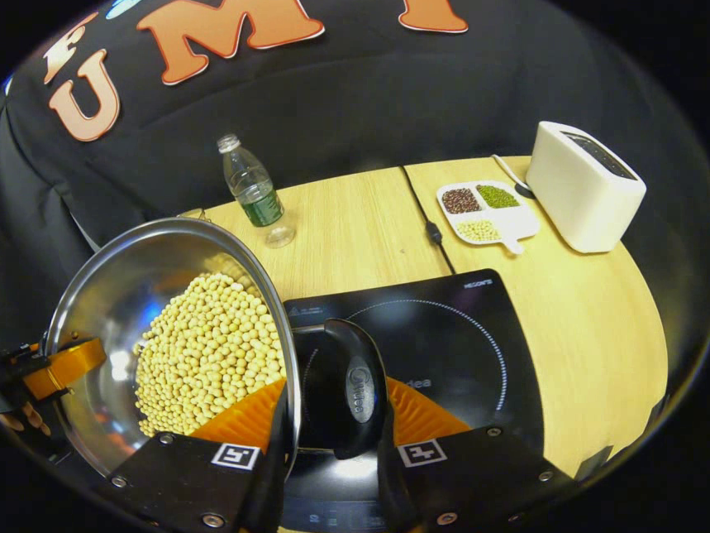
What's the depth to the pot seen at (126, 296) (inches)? Approximately 6.8 inches.
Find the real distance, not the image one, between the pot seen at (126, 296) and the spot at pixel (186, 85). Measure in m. Approximately 0.467 meters.
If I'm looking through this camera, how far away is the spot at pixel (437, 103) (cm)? Approximately 41.4 centimeters.
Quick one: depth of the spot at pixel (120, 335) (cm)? Approximately 16.8 centimeters.
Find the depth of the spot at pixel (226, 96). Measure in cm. Approximately 36.1 centimeters.
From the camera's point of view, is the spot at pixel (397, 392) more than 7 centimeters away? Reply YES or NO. YES.
